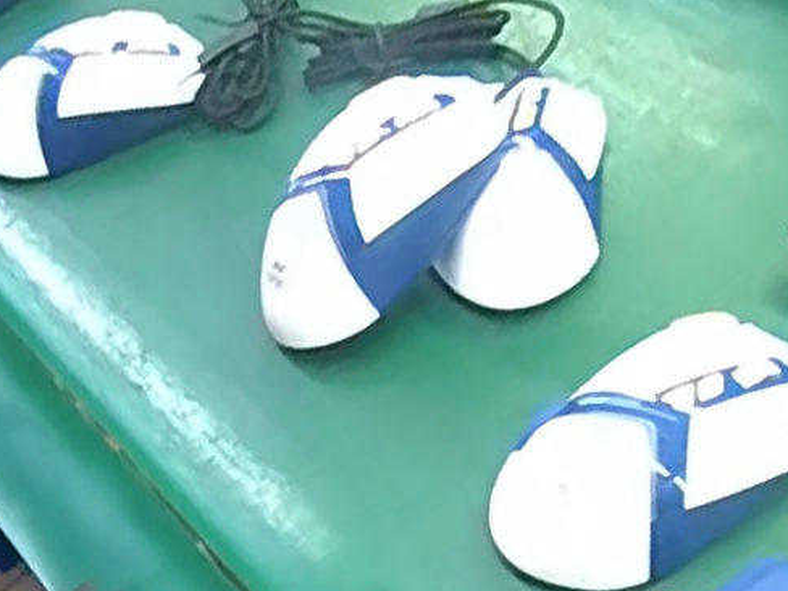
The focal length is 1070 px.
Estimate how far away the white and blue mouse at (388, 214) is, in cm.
42.2
